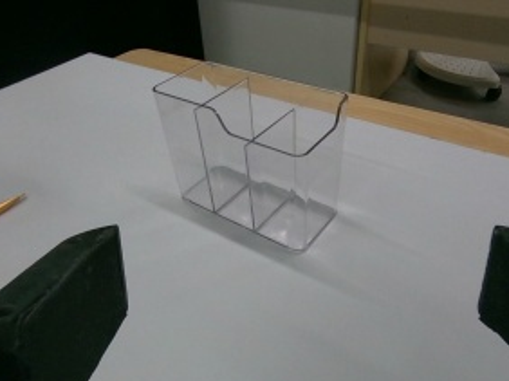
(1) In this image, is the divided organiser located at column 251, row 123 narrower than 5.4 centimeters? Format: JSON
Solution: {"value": false}
